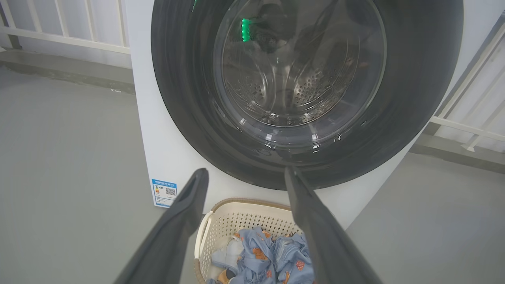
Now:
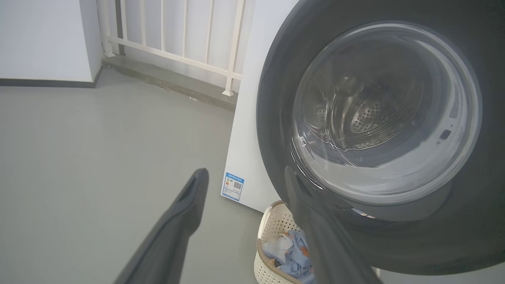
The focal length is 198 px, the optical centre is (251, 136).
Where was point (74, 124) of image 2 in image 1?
out of view
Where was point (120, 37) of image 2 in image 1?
[6, 25]
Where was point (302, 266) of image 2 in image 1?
[257, 272]
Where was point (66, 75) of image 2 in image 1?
out of view
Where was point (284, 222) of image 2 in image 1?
[233, 222]
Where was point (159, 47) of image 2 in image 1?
[60, 32]
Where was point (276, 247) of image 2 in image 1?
[227, 254]
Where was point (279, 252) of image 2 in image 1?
[231, 259]
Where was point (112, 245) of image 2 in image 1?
out of view
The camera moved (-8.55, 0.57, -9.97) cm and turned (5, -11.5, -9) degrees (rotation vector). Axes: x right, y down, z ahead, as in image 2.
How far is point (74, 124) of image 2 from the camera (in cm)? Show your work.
Match in image 1: out of view, so can't triangulate
Depth ~ 88.3 cm
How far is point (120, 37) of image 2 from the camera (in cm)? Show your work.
Match in image 1: (6, 25)
Lens distortion: too large to triangulate
Depth ~ 137.9 cm
